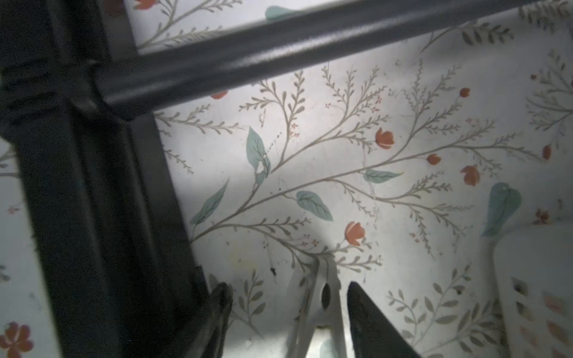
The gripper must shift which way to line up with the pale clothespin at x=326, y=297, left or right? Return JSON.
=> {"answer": "right"}
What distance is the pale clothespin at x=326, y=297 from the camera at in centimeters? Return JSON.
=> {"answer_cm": 9.6}
